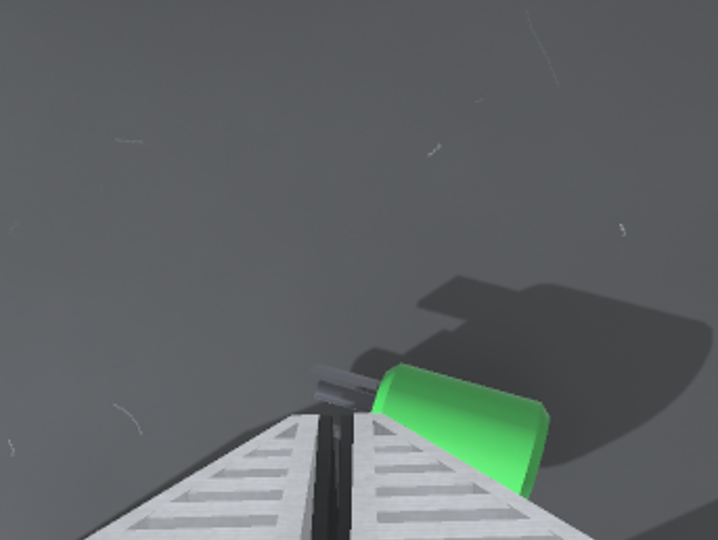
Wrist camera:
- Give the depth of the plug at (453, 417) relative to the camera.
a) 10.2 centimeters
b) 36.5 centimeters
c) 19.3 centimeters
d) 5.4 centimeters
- c
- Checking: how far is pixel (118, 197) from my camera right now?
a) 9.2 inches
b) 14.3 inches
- a
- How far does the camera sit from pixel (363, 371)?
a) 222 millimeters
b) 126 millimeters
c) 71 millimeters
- a
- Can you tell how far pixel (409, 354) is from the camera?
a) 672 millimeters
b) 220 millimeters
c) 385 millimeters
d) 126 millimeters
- b
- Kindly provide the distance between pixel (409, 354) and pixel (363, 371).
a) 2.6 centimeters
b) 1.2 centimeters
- b
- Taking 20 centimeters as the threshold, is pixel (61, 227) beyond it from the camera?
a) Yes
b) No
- a
